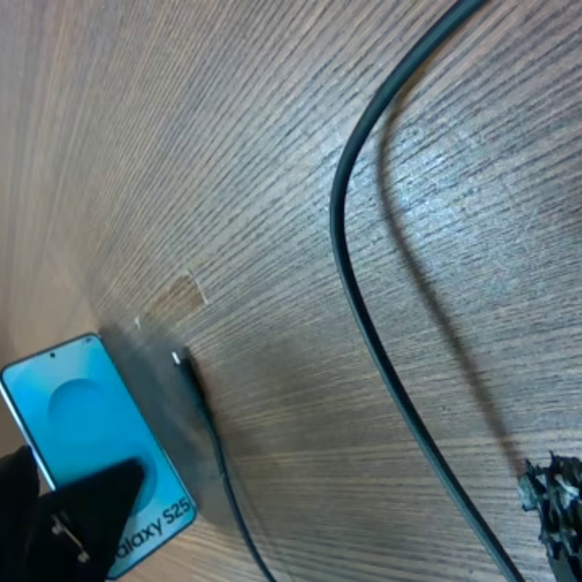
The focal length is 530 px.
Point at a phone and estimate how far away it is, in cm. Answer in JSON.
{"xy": [63, 388], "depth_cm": 33.2}
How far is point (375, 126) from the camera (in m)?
0.13
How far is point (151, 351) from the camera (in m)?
0.30
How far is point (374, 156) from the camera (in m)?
0.14
